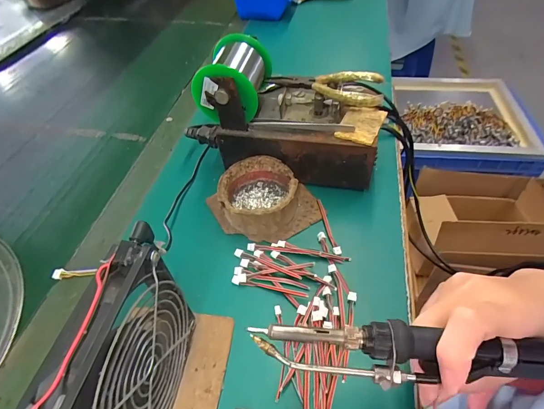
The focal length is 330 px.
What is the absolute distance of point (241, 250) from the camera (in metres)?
0.341

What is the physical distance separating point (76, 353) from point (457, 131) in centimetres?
109.8

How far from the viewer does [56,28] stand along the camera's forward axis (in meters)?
0.798

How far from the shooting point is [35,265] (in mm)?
354

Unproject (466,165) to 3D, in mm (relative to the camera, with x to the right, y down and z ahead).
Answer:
(601, -121, 986)

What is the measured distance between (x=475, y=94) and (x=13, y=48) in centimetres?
142.0

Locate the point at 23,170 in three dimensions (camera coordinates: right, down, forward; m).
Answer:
(-0.338, -0.046, 0.458)

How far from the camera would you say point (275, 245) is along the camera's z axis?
13.51 inches

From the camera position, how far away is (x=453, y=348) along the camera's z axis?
0.160m

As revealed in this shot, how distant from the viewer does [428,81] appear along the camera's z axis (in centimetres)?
119.4

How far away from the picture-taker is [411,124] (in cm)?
102.2

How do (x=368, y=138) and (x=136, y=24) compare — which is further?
(x=136, y=24)

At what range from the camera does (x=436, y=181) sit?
2.945ft

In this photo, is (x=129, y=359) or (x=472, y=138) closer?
(x=129, y=359)

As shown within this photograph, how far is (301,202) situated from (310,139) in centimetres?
7.4

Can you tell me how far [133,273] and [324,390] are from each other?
0.167m

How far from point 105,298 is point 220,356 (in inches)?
4.88

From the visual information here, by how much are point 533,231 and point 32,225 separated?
3.138 feet

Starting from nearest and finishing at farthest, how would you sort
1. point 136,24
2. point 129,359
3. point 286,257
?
point 129,359 < point 286,257 < point 136,24

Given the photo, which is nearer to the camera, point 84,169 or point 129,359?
point 129,359

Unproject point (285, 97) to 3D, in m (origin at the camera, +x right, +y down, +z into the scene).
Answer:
(0.016, -0.122, 0.374)

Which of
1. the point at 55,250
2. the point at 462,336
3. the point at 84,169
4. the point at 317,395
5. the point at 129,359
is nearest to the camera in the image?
the point at 462,336

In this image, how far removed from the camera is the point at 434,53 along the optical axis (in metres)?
1.573
